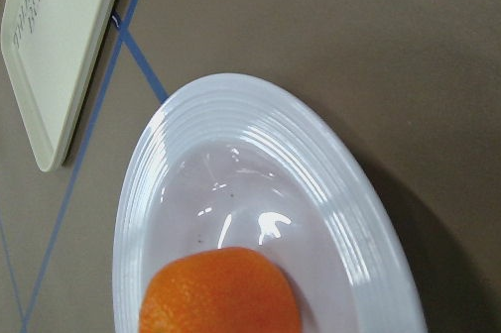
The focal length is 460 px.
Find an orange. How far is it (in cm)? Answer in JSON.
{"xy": [224, 299], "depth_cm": 17.5}
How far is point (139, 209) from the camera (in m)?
0.258
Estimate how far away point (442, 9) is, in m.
0.169
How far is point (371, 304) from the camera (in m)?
0.142
